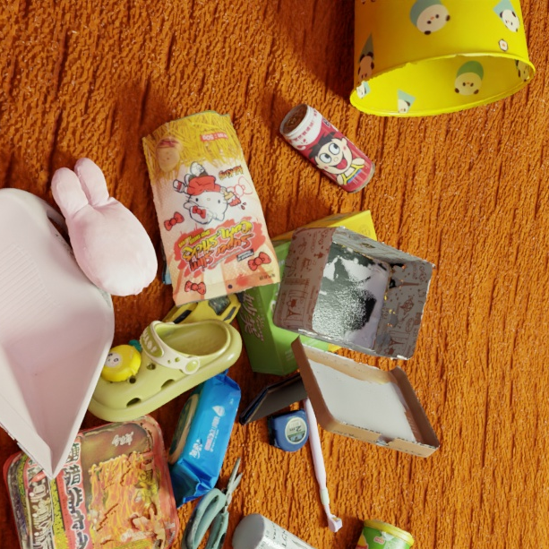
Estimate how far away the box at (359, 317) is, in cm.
97.5
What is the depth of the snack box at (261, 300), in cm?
106.3
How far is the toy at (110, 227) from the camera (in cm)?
90.3
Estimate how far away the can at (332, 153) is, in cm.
108.1
